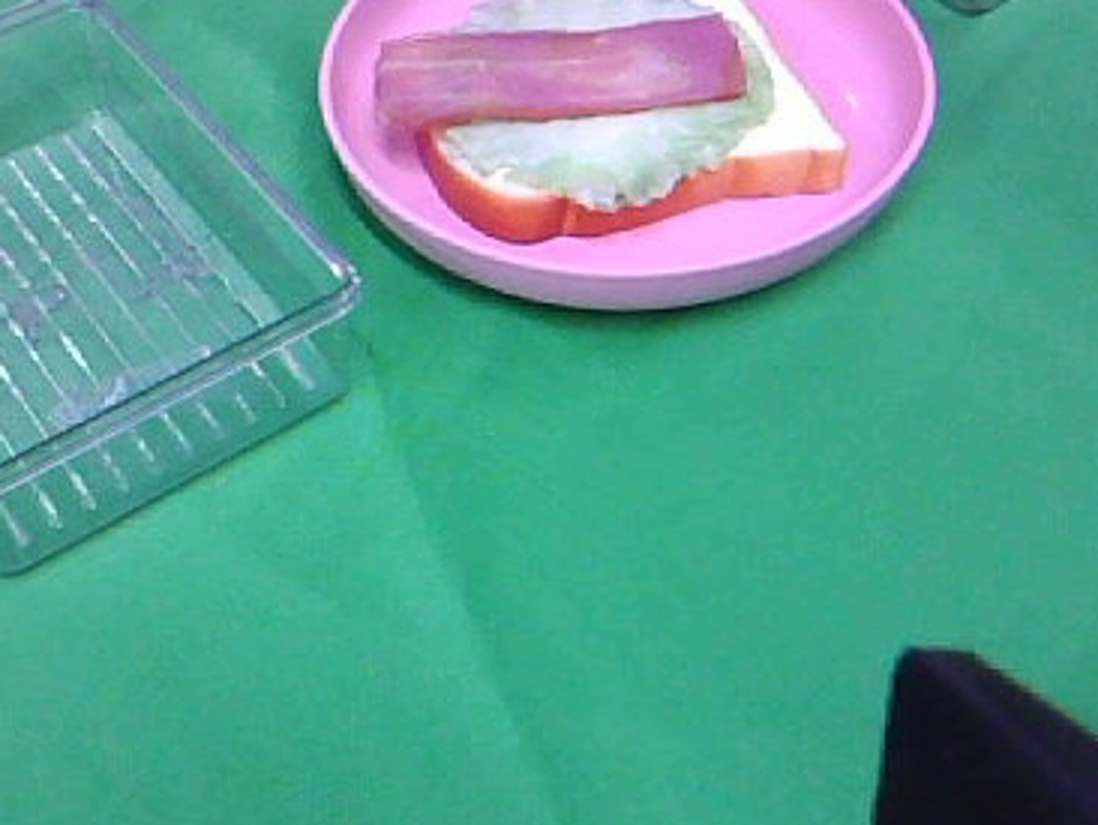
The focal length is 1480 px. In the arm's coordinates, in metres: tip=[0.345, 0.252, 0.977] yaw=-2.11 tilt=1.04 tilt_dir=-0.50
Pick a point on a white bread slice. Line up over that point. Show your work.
White bread slice: pixel (793, 151)
Where the gripper would land: below the picture
Gap right in the picture ~ 0.118 m
Gap up in the picture ~ 0.315 m
Picture right, in the arm's axes = (cos(yaw), sin(yaw)) = (cos(-2.11), sin(-2.11)) = (-0.513, -0.858)
Picture up, in the arm's axes = (-sin(yaw), cos(yaw)) = (0.858, -0.513)
Move = gap right * picture right + gap up * picture up = 0.118 * (-0.513, -0.858) + 0.315 * (0.858, -0.513) = (0.210, -0.263) m
New position = tip + move = (0.345, 0.252) + (0.210, -0.263) = (0.555, -0.011) m
Length of the move = sqrt(0.210**2 + (-0.263)**2) = 0.337 m
Lined up already (within 0.02 m)? 0.337 >= 0.02, so no
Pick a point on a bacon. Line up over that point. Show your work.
Bacon: pixel (439, 79)
Where the gripper would land: below the picture
Gap right in the picture ~ 0.001 m
Gap up in the picture ~ 0.343 m
Picture right, in the arm's axes = (cos(yaw), sin(yaw)) = (cos(-2.11), sin(-2.11)) = (-0.513, -0.858)
Picture up, in the arm's axes = (-sin(yaw), cos(yaw)) = (0.858, -0.513)
Move = gap right * picture right + gap up * picture up = 0.001 * (-0.513, -0.858) + 0.343 * (0.858, -0.513) = (0.294, -0.177) m
New position = tip + move = (0.345, 0.252) + (0.294, -0.177) = (0.639, 0.075) m
Length of the move = sqrt(0.294**2 + (-0.177)**2) = 0.343 m
Lined up already (within 0.02 m)? 0.343 >= 0.02, so no
